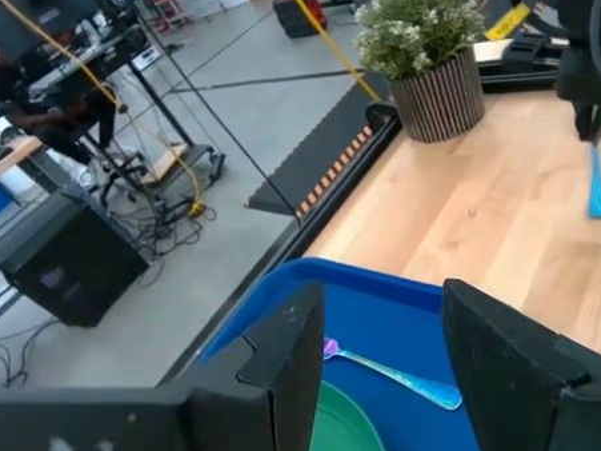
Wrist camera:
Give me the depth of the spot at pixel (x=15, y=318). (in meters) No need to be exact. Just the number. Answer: 3.04
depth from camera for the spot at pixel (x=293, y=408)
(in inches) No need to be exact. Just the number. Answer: 3
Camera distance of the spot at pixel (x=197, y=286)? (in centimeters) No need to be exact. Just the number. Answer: 232
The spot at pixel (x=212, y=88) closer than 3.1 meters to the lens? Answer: No.
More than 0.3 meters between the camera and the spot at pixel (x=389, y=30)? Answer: Yes.
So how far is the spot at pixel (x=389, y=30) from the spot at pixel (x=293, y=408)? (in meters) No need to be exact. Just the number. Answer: 0.57
